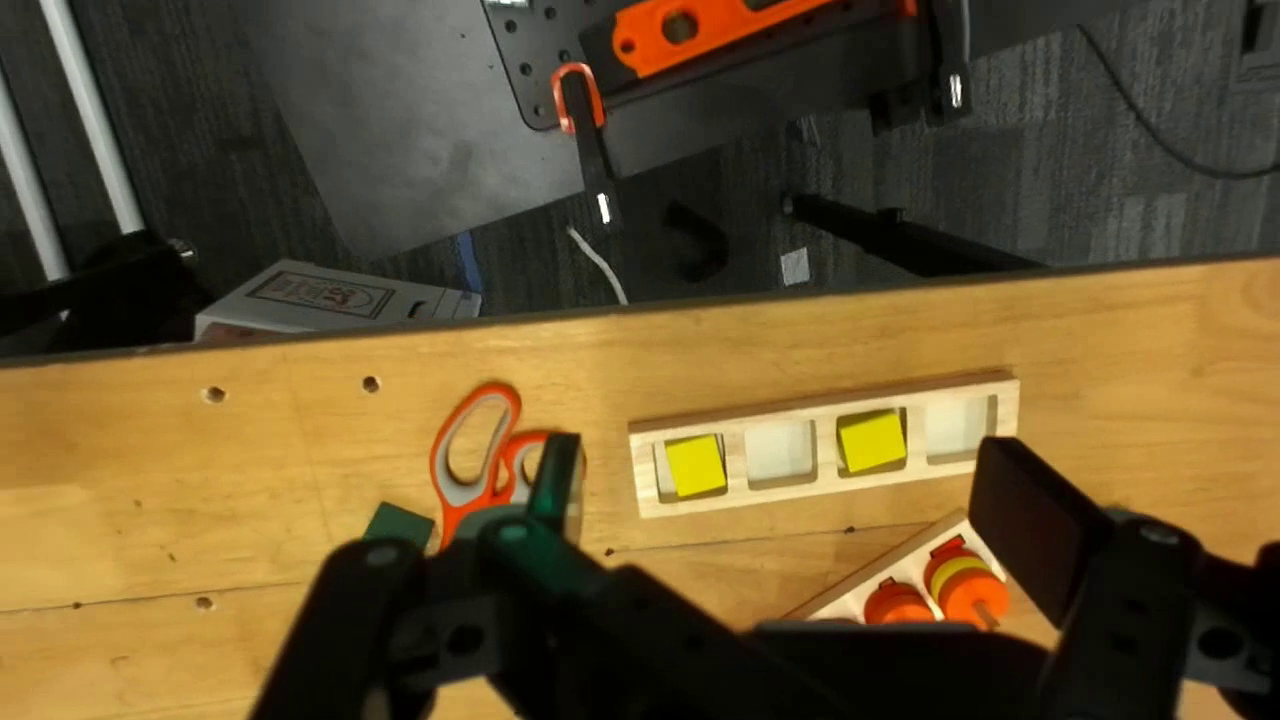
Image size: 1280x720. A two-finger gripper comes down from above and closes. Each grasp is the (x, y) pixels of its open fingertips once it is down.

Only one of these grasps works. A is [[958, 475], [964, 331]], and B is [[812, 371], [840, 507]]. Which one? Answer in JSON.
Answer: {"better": "B", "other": "off_balance"}

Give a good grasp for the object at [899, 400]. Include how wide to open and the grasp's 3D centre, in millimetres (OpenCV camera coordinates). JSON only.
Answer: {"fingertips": [[819, 379], [826, 502]], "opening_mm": 76, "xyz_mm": [100, 44, 408]}

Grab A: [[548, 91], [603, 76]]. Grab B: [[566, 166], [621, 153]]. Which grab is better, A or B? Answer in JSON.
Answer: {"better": "B", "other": "slips"}

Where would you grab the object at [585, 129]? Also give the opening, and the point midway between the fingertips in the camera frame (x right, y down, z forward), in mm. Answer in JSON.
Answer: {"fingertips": [[565, 168], [618, 150]], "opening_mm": 36, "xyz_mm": [-34, -133, 474]}

